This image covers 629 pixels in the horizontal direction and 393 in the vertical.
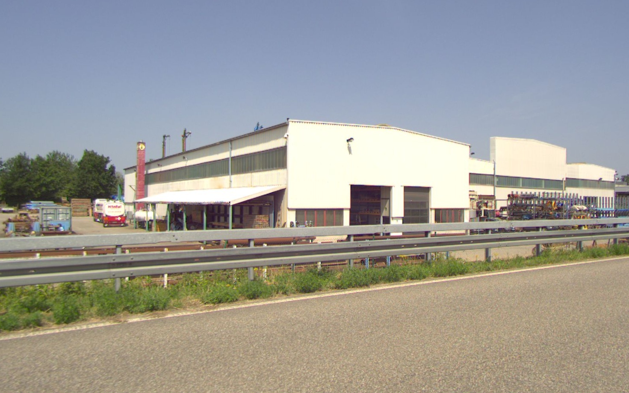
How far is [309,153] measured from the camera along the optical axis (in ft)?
98.2

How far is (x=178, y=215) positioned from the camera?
131 ft

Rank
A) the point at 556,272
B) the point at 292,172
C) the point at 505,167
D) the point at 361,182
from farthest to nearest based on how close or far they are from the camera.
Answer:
the point at 505,167 > the point at 361,182 > the point at 292,172 > the point at 556,272

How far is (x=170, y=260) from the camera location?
583 cm

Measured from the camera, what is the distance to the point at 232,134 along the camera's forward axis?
118ft

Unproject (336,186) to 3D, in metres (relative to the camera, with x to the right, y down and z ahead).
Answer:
(1.61, -0.72, 31.41)

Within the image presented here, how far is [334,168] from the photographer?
31.3 m

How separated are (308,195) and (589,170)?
68.9m

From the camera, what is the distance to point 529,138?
64.7 metres

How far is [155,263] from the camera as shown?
5730 millimetres

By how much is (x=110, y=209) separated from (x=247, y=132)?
2781 cm

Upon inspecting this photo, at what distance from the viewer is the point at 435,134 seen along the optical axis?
38.0 meters

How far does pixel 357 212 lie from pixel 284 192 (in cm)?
1109

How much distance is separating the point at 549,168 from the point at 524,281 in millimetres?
70410

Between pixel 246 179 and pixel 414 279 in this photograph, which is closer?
pixel 414 279

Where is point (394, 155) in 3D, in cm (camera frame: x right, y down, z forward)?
(654, -327, 3490)

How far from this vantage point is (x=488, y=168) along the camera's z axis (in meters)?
58.5

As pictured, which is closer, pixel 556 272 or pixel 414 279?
pixel 414 279

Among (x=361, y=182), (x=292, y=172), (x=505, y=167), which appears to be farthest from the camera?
(x=505, y=167)

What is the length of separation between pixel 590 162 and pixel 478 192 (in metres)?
36.3

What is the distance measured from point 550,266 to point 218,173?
3295 centimetres

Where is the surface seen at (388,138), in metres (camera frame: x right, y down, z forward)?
(6.04, -4.58, 34.53)
